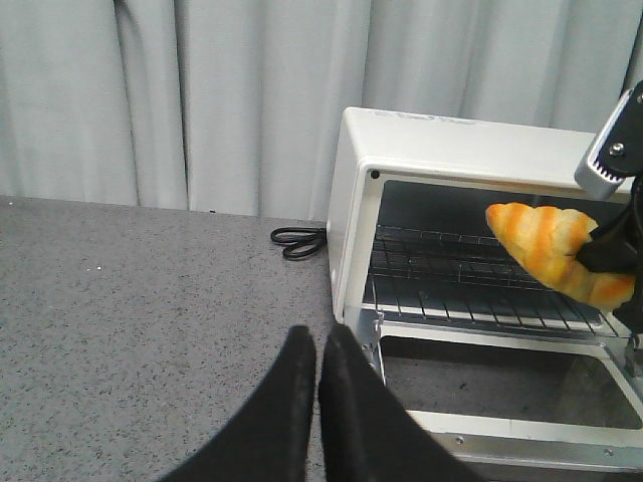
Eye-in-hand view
Input: What's the 3D distance pixel (388, 225) to the oven seen at (442, 151)? (in cm)
Output: Roughly 19.7 centimetres.
Input: Work out how far pixel (82, 427) is from pixel (76, 288). (in cm)
Output: Roughly 19.5 centimetres.
Input: need distance pixel (302, 102) to pixel (627, 293)
(in cm)
Output: Roughly 47.0 centimetres.
Input: How far off is the oven seen at (442, 151) from whoever took this picture? (in cm)
Output: Roughly 47.2 centimetres.
Input: Is it pixel (302, 102) or pixel (627, 293) that's closer to the camera?
Output: Pixel (627, 293).
Input: Need to know the nearer one: pixel (638, 417) or pixel (167, 263).
Output: Pixel (638, 417).
Input: From where this photo was taken, how far away is pixel (76, 288)? (in cm)
Output: Roughly 54.7 centimetres.
